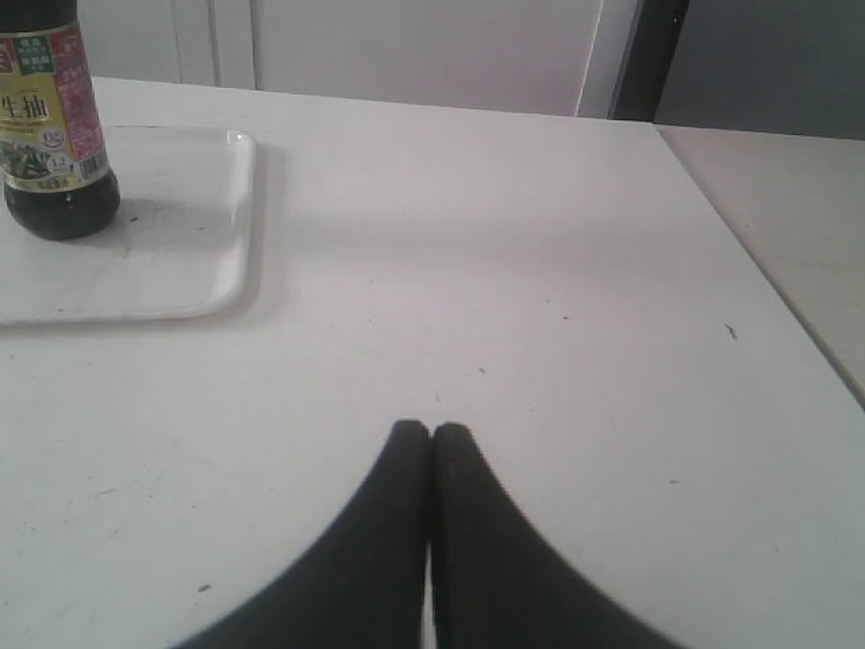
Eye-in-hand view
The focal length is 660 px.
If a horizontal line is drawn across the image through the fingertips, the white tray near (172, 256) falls above it.
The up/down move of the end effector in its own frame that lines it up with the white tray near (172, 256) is 0.059 metres down.
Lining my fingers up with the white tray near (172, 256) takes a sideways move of 0.167 metres to the left.
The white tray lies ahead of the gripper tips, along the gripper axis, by 0.327 metres.
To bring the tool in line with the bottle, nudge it left.
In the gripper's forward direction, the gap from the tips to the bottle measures 0.322 metres.
